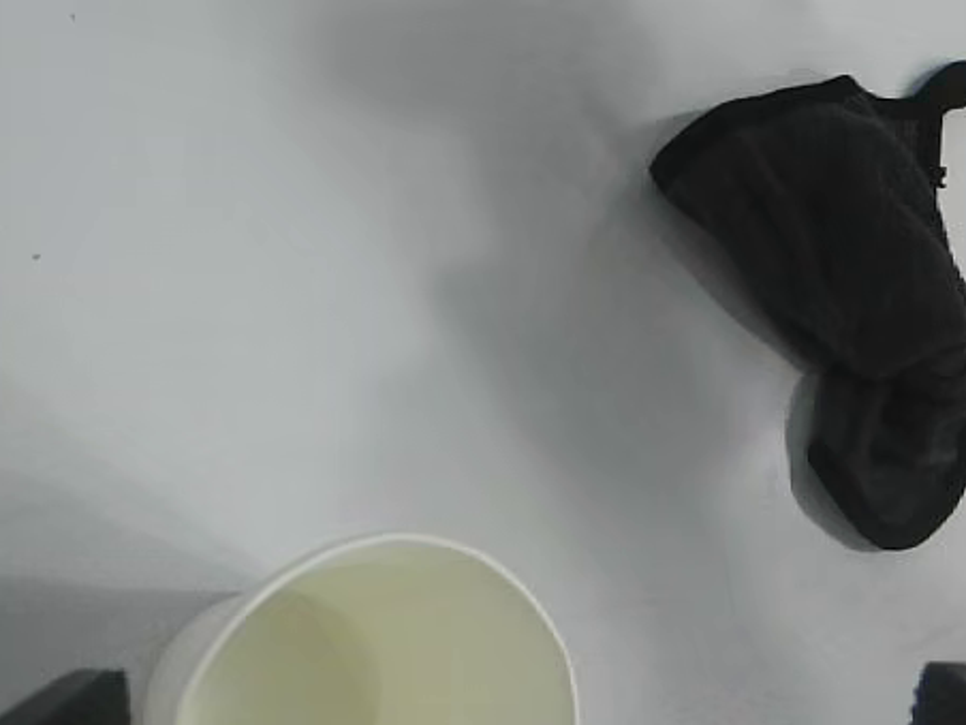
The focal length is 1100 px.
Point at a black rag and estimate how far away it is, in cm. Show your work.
Location: (811, 180)
Edges: (820, 84), (876, 544)
Size in the image = √((876 − 820)² + (544 − 84)²) = 463 px
Real size ≈ 13.6 cm
Distance from the camera = focal length × real size ÷ size in the image = 1100 × 13.6 ÷ 463 = 32.3 cm
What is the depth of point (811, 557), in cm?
32.1
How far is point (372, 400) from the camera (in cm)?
25.9
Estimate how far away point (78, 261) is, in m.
0.229
